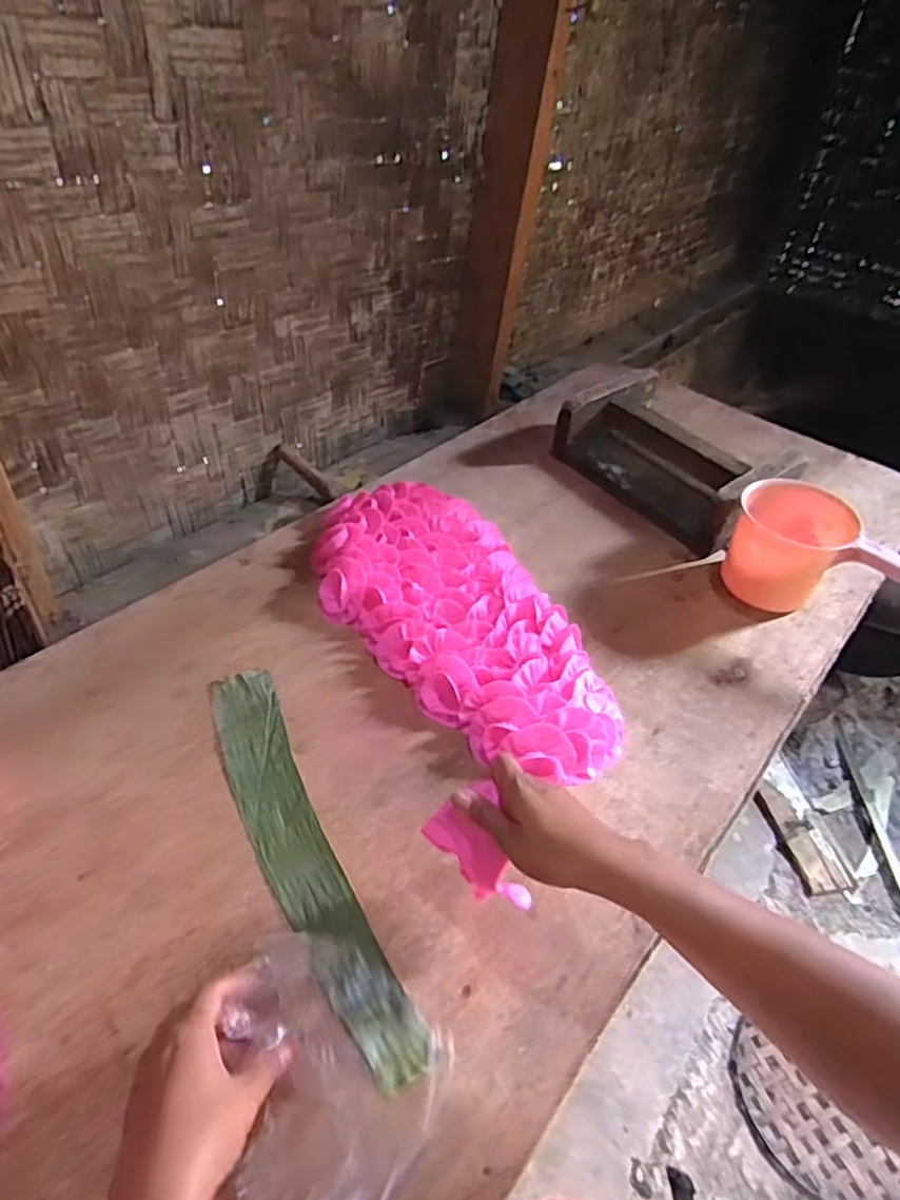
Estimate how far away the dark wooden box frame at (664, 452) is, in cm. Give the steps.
Endpoints: (567, 399), (734, 517)
Physical span ≈ 31.3 cm
Apparent span = √((734 − 567)² + (517 − 399)²) = 204 px
Focal length ≈ 670 px
Distance = focal length × physical span ÷ apparent span = 670 × 31.3 ÷ 204 = 102.8 cm
